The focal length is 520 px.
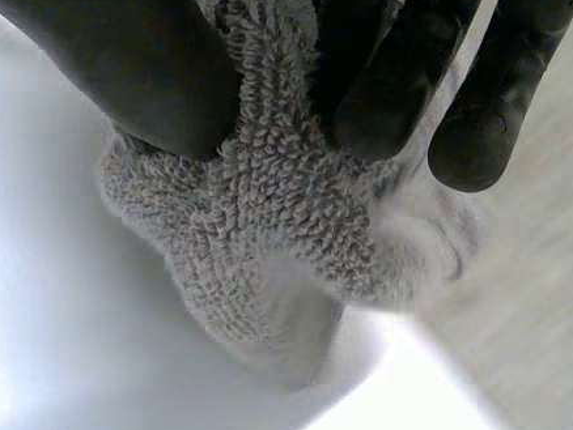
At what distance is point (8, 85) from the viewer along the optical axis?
1.338 ft

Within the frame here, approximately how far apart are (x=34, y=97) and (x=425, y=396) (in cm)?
44.1

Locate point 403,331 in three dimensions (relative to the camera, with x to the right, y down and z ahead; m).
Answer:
(0.130, 0.129, 0.574)

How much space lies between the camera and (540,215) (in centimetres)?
55.0

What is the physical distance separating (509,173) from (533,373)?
8.75 inches

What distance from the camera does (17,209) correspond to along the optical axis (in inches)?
13.31

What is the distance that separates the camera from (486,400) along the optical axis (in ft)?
1.92

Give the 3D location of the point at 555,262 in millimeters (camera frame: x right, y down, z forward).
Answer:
(289, 51, 545)

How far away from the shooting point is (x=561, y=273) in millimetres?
542

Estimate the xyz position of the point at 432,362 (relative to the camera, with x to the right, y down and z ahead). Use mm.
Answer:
(160, 162, 566)

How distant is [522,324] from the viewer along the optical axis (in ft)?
1.86

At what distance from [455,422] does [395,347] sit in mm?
90

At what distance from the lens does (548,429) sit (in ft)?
1.83

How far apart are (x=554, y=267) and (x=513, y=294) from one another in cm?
5.3

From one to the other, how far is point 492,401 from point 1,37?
62.0 centimetres

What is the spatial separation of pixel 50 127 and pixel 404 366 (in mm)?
391

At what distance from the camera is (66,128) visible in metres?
0.41

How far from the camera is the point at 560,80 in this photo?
531mm
